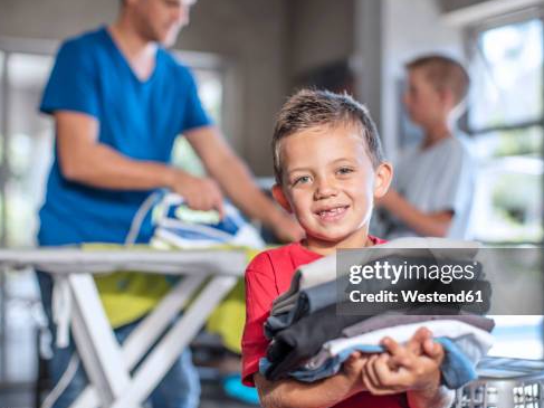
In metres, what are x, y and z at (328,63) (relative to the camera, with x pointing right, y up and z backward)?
(0.36, 0.88, -5.20)

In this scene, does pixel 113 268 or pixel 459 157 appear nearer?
pixel 113 268

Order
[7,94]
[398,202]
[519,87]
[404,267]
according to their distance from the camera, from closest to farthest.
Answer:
[404,267] → [398,202] → [519,87] → [7,94]

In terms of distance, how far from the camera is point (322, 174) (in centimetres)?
98

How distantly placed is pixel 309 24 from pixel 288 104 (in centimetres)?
455

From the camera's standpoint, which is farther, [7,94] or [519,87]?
[7,94]

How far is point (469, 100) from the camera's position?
409 centimetres

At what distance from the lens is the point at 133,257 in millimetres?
1568

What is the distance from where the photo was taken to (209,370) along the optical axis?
149 inches

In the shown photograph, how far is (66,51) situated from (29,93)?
11.7 feet

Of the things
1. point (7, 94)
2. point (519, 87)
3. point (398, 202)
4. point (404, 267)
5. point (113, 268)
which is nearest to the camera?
point (404, 267)

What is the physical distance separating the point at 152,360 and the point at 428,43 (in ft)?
9.45

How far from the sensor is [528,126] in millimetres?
3788

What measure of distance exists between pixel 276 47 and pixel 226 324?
13.4 feet

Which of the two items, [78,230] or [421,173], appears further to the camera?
[421,173]

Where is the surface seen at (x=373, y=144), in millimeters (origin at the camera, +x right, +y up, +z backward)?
(128, 75, -1043)

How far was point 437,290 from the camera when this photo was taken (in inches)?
33.9

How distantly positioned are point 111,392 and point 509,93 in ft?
9.11

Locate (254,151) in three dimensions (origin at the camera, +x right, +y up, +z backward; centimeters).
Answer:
(-12, 35, -554)

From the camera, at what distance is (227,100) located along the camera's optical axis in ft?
18.2

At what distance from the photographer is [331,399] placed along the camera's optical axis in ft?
2.94

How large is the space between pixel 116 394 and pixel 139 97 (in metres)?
0.64

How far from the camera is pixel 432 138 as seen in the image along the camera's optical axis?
2.31 meters
